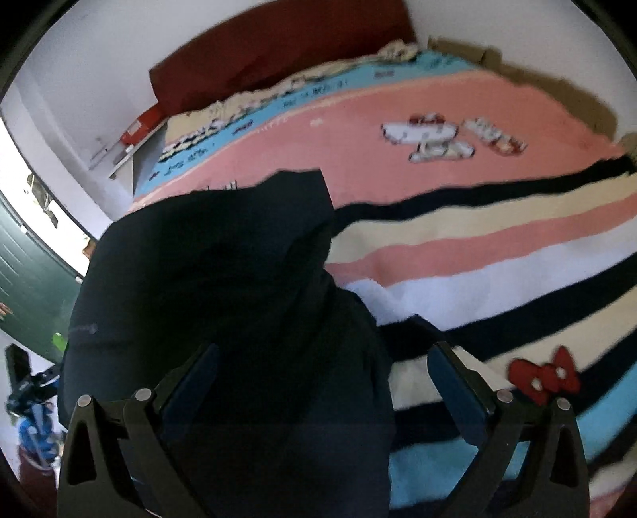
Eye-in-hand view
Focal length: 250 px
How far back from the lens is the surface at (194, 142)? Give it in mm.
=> 874
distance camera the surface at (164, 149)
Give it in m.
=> 1.01
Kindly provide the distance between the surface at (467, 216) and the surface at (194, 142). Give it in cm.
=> 110
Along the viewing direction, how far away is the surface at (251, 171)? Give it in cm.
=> 48
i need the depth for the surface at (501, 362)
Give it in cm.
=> 15
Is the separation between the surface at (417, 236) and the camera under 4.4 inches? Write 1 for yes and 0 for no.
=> 0
